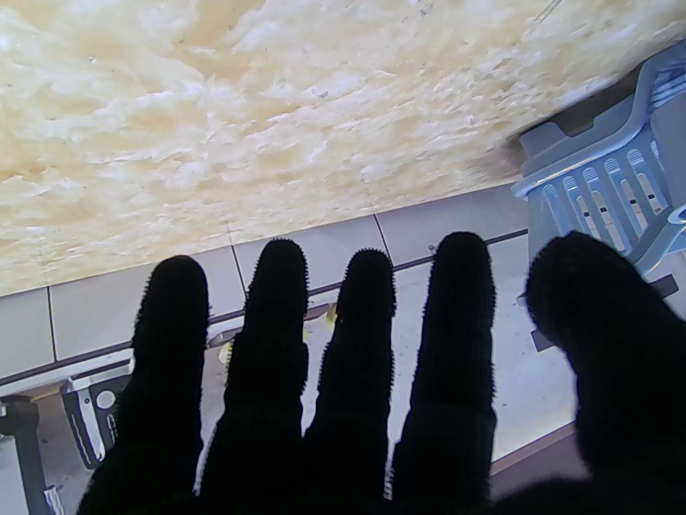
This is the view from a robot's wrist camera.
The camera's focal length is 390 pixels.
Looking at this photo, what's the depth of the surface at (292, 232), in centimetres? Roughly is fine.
60 centimetres.
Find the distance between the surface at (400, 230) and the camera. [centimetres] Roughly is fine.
66 centimetres.
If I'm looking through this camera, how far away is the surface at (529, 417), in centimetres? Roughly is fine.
65 centimetres.
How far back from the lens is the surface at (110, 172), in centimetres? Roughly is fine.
28 centimetres.
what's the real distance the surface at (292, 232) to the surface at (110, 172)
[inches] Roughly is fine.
13 inches.
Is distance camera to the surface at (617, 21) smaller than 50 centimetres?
Yes.
